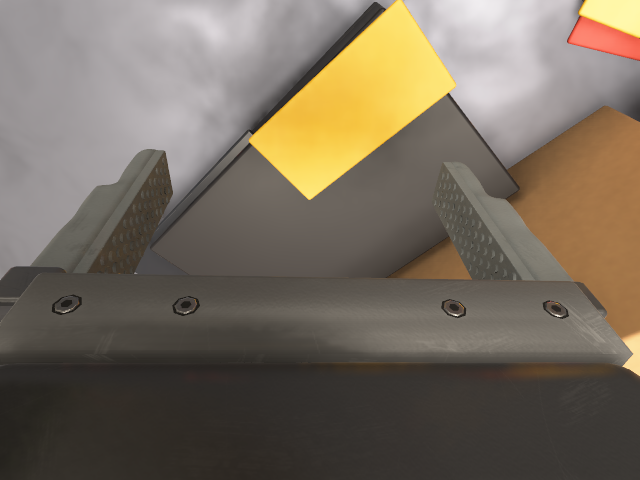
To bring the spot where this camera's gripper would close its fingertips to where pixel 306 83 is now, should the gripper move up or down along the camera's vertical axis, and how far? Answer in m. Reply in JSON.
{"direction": "up", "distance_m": 0.054}

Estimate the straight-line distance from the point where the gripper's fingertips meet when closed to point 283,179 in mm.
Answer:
67

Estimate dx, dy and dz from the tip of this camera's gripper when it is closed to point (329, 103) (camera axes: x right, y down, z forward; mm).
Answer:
(10, -43, 36)

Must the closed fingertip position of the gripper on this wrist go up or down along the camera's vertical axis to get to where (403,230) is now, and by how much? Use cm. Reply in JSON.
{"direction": "down", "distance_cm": 2.0}

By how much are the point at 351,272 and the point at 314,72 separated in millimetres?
130

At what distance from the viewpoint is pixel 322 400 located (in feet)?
0.187

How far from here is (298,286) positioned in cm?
7.7

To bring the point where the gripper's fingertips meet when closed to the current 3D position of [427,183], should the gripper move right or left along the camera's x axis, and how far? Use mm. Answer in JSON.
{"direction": "right", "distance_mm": 68}

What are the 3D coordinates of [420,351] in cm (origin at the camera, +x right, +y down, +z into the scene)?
(1.7, 1.9, 6.6)

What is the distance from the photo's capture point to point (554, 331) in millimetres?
72

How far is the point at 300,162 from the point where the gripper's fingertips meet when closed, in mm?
58

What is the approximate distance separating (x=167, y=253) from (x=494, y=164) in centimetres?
21.1

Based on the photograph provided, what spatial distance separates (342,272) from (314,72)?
0.129 m

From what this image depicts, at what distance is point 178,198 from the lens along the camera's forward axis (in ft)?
0.901

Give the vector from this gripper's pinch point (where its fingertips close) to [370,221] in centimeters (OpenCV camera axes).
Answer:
(3.7, 1.5, 8.1)

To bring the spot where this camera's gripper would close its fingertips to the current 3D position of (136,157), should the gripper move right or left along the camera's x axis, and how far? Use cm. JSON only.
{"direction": "left", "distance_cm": 6.3}

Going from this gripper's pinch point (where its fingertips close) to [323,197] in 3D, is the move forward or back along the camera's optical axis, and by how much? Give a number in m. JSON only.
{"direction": "forward", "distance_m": 0.071}

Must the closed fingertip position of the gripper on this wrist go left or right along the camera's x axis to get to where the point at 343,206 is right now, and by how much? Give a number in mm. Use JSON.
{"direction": "right", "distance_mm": 20}

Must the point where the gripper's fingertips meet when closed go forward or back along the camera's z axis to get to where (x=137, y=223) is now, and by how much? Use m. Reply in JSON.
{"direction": "back", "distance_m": 0.037}

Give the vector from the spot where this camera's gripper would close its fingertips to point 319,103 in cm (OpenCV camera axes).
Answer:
(0.5, -4.3, 3.6)
